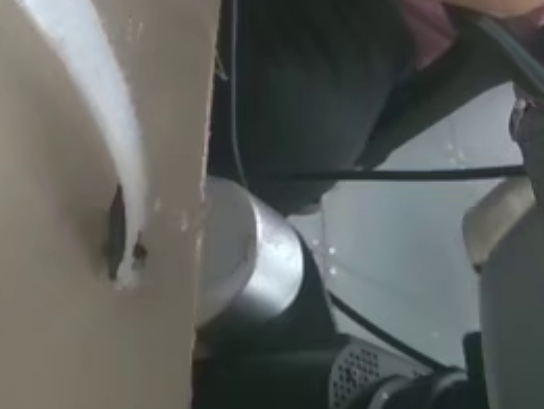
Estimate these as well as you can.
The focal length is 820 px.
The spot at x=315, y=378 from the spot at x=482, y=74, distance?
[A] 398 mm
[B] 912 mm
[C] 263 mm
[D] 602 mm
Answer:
[D]
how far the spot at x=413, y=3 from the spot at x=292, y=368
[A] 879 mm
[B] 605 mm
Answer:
[B]
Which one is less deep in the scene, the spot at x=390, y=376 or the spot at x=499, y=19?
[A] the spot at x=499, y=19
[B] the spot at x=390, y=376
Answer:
[B]
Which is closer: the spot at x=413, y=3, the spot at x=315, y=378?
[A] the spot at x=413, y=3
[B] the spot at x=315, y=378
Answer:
[B]
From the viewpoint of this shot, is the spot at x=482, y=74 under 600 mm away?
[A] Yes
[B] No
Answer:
[B]
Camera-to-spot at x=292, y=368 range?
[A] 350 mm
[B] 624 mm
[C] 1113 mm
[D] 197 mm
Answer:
[A]
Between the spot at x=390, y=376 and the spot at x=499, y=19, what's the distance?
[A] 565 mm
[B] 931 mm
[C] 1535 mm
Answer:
[A]
